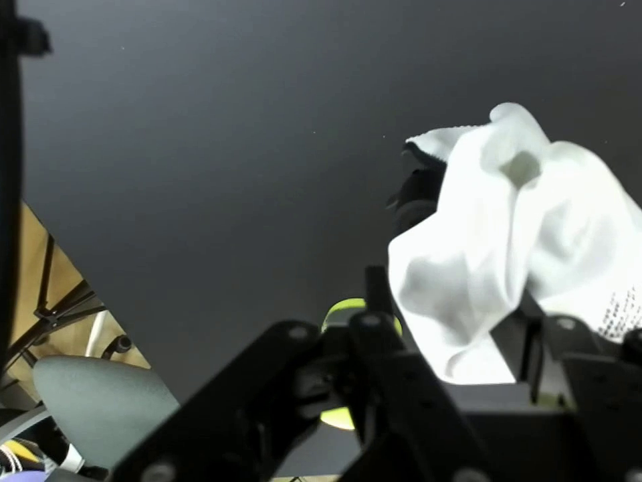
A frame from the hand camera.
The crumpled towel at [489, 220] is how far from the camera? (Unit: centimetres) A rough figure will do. Close to 15 cm.
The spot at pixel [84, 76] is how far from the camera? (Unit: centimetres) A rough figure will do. Close to 45 cm.
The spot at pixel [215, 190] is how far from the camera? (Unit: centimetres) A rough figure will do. Close to 49 cm.
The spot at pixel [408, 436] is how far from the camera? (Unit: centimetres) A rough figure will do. Close to 8 cm.
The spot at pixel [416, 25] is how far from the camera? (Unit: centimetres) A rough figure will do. Close to 36 cm.
